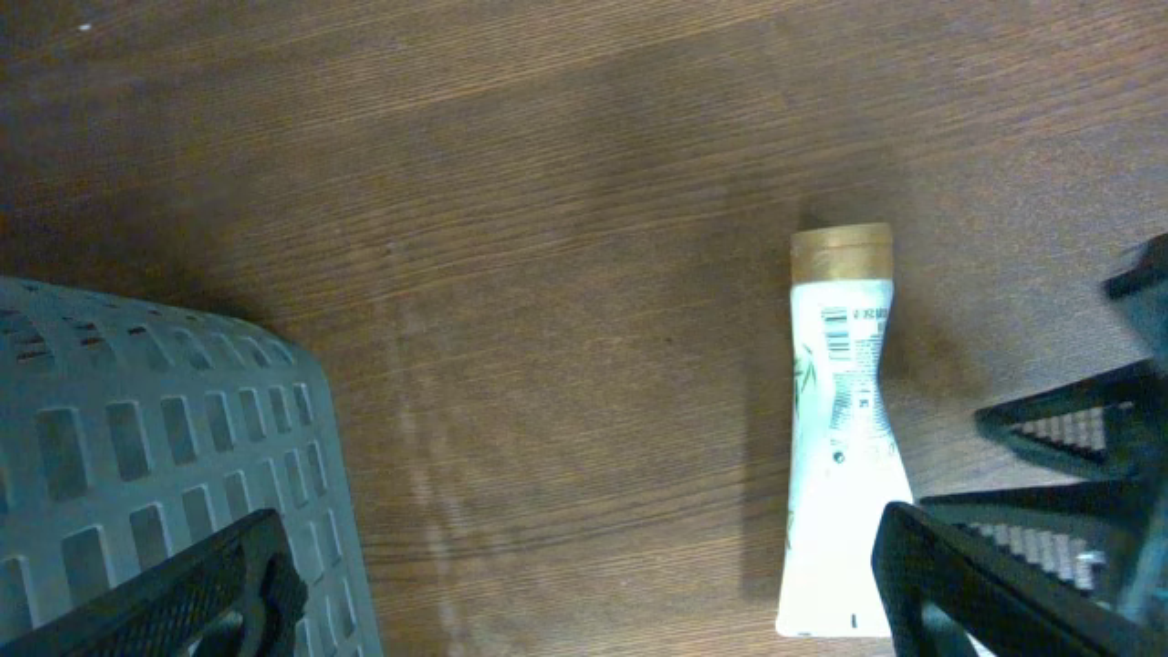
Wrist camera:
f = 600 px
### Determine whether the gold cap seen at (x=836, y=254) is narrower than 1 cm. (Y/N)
N

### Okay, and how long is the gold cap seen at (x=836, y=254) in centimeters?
approximately 4.8 cm

